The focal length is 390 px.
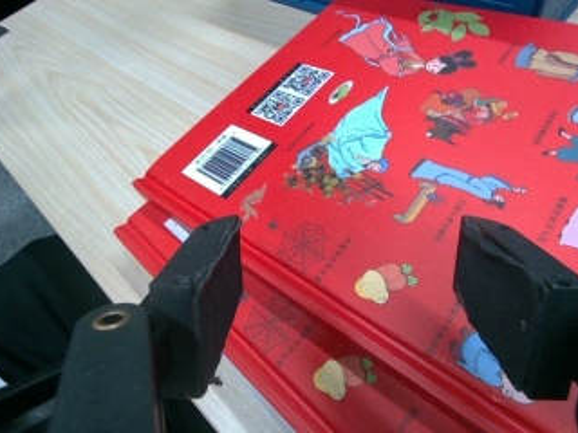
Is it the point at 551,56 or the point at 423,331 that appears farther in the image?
the point at 551,56

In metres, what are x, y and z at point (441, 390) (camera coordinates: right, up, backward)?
(0.042, -0.048, -0.105)

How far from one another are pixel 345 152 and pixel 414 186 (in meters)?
0.033

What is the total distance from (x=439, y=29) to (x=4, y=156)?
0.964ft

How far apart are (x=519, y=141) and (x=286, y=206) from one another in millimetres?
91

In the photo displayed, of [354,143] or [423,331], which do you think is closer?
[423,331]

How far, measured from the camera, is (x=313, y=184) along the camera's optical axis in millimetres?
156

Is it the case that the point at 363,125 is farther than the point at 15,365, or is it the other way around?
the point at 15,365

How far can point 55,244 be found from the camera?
320mm

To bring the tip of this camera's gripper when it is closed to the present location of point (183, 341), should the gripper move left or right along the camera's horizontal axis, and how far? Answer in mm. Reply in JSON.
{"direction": "left", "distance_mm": 34}

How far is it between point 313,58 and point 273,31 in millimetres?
106

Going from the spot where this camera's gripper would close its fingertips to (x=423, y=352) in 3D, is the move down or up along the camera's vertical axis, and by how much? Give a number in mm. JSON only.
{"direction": "down", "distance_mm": 31}

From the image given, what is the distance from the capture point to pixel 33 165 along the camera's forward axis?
0.270m

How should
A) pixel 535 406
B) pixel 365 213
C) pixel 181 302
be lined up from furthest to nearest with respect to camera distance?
pixel 365 213
pixel 535 406
pixel 181 302

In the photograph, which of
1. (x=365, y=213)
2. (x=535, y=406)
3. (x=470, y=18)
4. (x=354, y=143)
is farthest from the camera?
(x=470, y=18)

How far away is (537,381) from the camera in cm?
6.5

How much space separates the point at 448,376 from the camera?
10.5cm

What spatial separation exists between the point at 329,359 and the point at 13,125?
30.3 centimetres

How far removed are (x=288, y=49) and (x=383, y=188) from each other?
11.3cm

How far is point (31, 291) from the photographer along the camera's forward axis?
0.293m

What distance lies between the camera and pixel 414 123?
160 millimetres

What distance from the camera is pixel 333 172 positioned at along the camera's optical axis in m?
0.157

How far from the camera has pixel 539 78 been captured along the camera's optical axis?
0.512ft

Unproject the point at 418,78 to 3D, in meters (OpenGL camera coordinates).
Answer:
(0.059, 0.063, -0.175)

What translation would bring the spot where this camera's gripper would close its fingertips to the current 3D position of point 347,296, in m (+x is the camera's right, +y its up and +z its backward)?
(0.003, -0.018, -0.014)

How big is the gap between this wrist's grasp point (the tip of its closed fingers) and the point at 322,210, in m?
0.038

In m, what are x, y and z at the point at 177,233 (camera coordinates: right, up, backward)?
(-0.049, -0.008, -0.177)
